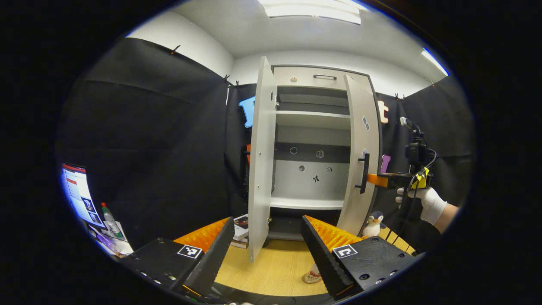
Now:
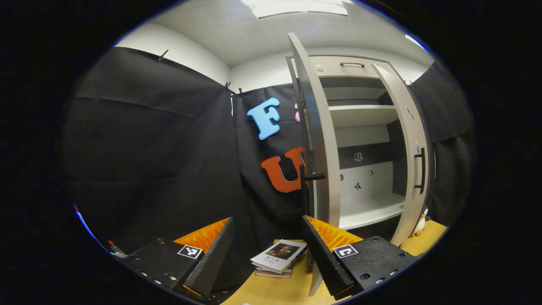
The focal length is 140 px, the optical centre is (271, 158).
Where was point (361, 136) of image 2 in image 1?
[325, 136]
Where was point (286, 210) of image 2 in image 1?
hidden
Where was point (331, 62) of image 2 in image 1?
[306, 74]
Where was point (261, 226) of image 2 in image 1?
[235, 201]
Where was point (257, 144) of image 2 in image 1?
[242, 130]
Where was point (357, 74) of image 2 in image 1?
[326, 85]
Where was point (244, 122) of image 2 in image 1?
[235, 110]
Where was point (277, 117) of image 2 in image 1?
hidden
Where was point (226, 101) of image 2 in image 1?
[223, 92]
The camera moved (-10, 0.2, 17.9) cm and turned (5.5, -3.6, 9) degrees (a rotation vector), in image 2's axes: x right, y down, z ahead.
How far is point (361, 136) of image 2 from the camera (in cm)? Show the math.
In image 1: (325, 136)
Lens distortion: too large to triangulate
Estimated depth ≈ 57.6 cm
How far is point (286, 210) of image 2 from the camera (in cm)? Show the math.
In image 1: hidden, so can't triangulate
Estimated depth ≈ 104.2 cm
